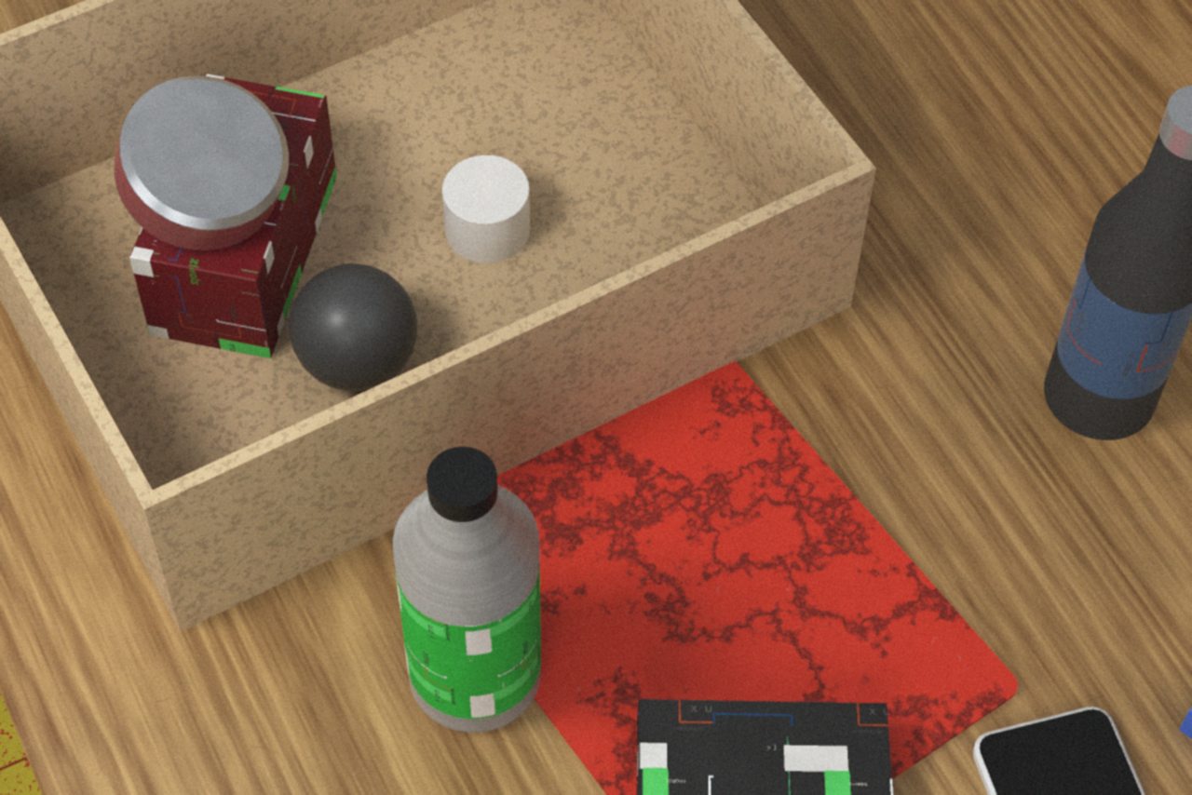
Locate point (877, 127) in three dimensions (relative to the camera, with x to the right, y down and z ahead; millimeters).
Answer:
(162, -156, 1327)

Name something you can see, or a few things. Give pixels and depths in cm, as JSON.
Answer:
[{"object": "bottle", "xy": [469, 595], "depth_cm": 100.1}, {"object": "cylinder", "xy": [486, 208], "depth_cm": 124.1}]

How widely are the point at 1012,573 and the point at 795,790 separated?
0.18 meters

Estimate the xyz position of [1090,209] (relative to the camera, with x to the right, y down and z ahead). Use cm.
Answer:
(27.9, -10.6, 129.6)

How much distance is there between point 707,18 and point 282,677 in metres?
0.42

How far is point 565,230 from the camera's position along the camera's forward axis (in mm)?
1279

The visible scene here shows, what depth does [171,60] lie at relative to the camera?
1.27 m

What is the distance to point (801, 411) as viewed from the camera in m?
1.22

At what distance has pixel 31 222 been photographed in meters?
1.28

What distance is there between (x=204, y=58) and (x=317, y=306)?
0.19 metres

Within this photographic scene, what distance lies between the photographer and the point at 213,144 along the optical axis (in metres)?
1.16

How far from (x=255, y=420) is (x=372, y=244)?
0.422ft

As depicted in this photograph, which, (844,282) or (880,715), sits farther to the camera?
(844,282)

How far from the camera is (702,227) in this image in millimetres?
1282

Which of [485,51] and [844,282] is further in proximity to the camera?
[485,51]

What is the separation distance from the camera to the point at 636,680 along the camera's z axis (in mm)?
1128

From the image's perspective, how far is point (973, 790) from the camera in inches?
43.37

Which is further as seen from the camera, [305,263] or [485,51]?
[485,51]
